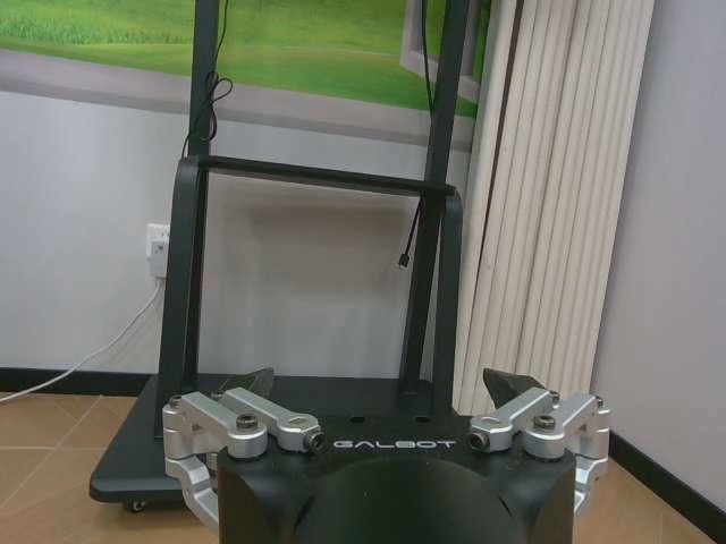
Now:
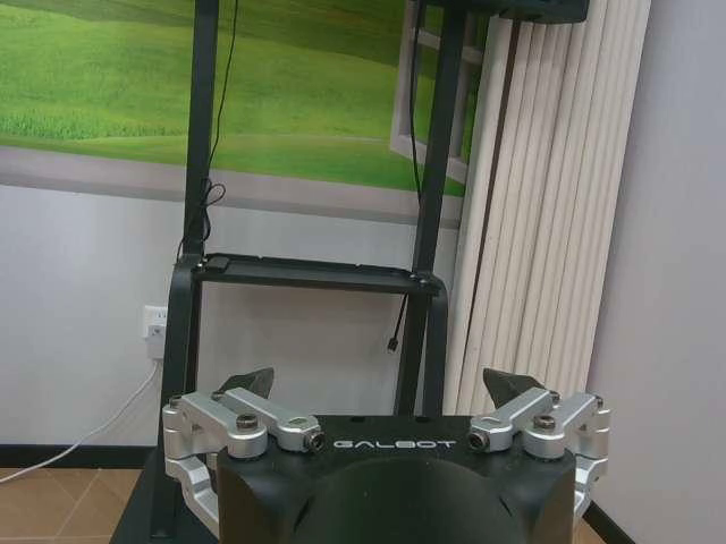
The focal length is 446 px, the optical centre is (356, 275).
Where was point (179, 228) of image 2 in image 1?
[184, 142]
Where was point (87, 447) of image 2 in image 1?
[84, 372]
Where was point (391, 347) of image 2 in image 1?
[403, 263]
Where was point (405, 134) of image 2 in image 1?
[416, 50]
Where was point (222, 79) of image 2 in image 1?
out of view
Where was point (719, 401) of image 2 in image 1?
out of view
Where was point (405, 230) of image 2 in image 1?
[415, 150]
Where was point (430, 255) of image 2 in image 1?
[442, 168]
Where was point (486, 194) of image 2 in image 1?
[500, 104]
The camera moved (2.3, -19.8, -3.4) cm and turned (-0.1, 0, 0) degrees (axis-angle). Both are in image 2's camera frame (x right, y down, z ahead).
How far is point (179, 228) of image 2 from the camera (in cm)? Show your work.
Same point in image 1: (184, 142)
Lens distortion: small
Without the rotation = (184, 142) rotated by (0.1, 0, 0) degrees = (184, 141)
Parallax in y = 141 − 228 = -87 px
Pixels from centre = 141 − 275 = -134 px
Depth = (focal length × move down − pixels from centre × move ahead) ÷ parallax = (446 × (-19.8) − (-134) × (-3.4)) ÷ (-87) = (-8830.8 − 455.6) ÷ (-87) = -9286.4 ÷ (-87) = 106.7 cm
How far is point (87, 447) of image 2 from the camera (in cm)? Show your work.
Same point in image 1: (84, 372)
Lens distortion: small
Without the rotation = (84, 372) rotated by (0.1, 0, 0) degrees = (84, 371)
Parallax in y = 371 − 447 = -76 px
Pixels from centre = 371 − 275 = 96 px
Depth = (focal length × move down − pixels from centre × move ahead) ÷ parallax = (446 × (-19.8) − 96 × (-3.4)) ÷ (-76) = (-8830.8 − (-326.4)) ÷ (-76) = -8504.4 ÷ (-76) = 111.9 cm
